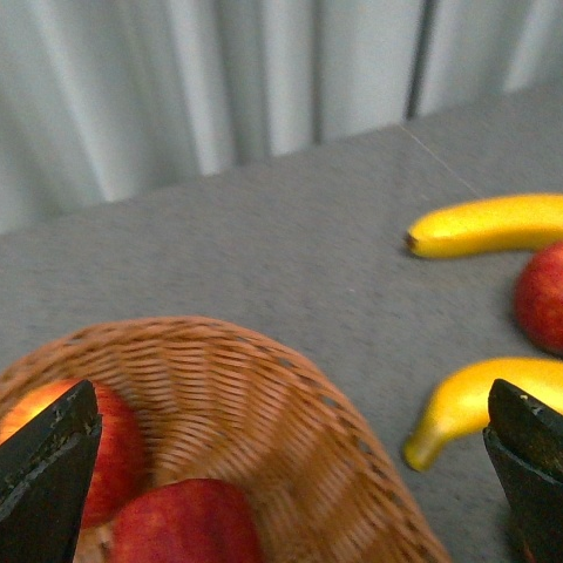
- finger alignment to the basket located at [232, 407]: Left: 0.6 in and down: 5.2 in
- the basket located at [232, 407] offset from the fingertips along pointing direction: 5.0 in
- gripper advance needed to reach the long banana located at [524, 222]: 9.8 in
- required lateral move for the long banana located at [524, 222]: Right
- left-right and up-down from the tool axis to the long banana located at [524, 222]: Right: 8.0 in and down: 2.6 in
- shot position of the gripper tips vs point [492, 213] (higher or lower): Lower
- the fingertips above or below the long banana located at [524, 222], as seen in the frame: Below
